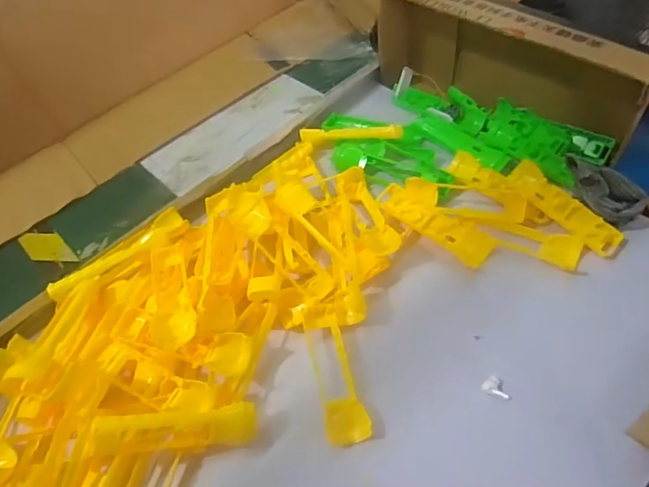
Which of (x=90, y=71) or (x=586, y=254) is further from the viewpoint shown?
(x=90, y=71)

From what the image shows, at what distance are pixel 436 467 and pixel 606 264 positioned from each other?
33.6cm

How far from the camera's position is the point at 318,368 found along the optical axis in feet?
1.895

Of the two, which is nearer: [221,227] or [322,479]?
[322,479]

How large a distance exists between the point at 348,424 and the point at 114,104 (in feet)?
2.266

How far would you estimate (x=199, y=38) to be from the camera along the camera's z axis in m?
0.924

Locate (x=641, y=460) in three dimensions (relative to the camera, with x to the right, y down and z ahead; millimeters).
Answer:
(309, 212, 477)

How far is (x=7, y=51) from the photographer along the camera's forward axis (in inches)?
28.43

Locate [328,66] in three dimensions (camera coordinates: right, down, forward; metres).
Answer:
(0.007, -0.315, 0.871)

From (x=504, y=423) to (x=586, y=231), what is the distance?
0.904 feet

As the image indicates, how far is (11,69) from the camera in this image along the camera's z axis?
738 mm

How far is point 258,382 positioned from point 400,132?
1.372ft

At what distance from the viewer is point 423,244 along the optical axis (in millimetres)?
665

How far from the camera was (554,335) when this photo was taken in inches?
22.66

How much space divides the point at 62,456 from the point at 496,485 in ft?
1.498

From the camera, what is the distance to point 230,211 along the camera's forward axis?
0.663m

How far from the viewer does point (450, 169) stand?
0.756m

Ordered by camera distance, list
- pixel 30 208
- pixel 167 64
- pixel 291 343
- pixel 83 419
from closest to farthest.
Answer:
pixel 83 419
pixel 291 343
pixel 30 208
pixel 167 64

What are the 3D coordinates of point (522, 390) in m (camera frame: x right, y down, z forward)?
(0.221, 0.164, 0.546)

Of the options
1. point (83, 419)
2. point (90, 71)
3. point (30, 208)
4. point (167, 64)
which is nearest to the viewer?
point (83, 419)

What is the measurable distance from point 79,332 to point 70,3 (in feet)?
1.661

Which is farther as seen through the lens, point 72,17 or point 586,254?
point 72,17

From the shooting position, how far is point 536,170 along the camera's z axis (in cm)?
67.4
